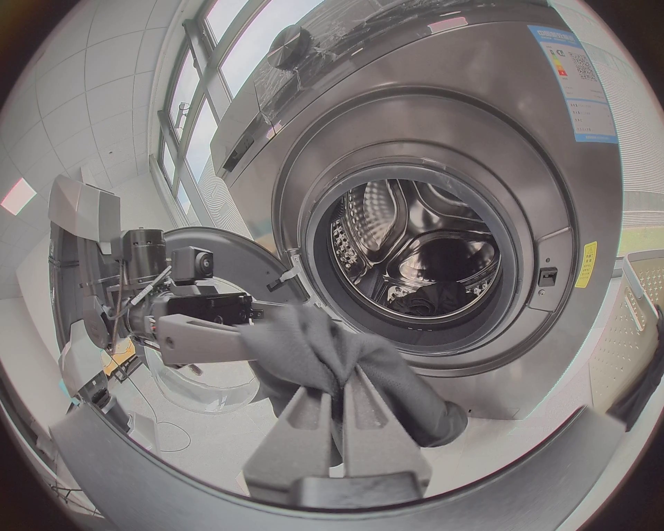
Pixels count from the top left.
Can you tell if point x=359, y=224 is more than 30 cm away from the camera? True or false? True
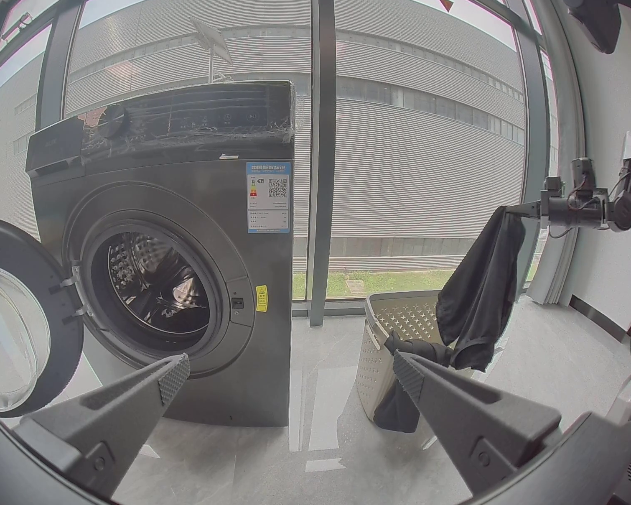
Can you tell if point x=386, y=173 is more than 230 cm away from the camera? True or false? False
